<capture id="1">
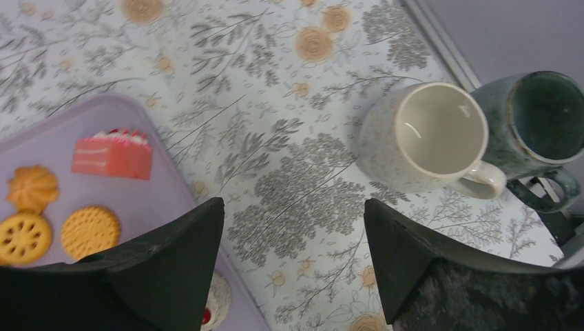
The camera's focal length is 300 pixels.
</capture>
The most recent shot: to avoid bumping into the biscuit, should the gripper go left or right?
right
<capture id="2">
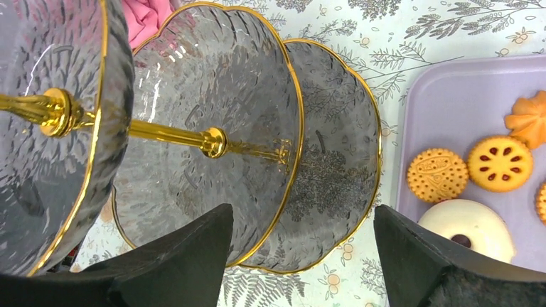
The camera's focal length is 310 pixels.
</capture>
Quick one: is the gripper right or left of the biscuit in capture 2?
left
